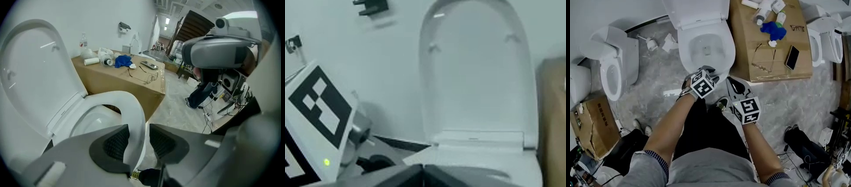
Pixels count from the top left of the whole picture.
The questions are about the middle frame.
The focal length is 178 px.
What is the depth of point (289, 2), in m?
1.389
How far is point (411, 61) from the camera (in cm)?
100.2
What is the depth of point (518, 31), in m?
0.485
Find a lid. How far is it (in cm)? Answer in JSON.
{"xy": [477, 68], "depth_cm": 56.8}
